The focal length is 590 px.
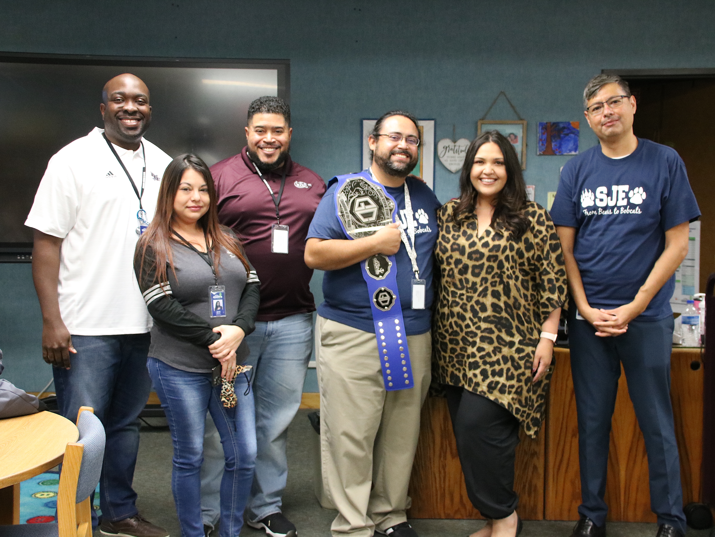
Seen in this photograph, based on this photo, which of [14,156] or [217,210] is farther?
[14,156]

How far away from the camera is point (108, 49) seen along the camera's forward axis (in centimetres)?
377

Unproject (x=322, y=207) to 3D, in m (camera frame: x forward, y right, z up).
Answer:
(2.13, -0.13, 0.22)

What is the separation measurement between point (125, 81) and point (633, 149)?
74.1 inches

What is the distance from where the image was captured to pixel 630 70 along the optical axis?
150 inches

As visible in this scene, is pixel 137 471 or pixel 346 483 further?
pixel 137 471

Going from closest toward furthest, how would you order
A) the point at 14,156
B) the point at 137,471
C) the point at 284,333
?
the point at 284,333
the point at 137,471
the point at 14,156

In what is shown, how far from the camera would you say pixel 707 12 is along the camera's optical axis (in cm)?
379

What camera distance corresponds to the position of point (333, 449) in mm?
2160

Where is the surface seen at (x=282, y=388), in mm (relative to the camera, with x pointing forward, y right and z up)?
(2316, -294, -474)

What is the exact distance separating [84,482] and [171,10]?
3311 mm

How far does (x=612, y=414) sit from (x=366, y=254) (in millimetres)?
1110

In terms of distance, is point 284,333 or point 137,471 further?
point 137,471

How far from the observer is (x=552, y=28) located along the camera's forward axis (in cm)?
383

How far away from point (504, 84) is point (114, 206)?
9.01 ft

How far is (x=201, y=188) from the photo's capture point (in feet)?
6.53

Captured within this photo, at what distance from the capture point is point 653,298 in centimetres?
207

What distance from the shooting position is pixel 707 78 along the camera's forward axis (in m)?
3.88

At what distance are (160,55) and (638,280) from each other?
3186 millimetres

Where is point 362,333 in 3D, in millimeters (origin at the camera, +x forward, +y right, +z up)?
(2078, 17, -230)

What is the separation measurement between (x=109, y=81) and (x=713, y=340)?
247cm

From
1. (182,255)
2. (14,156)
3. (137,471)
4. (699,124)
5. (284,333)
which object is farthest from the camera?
(699,124)

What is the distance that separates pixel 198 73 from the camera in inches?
138
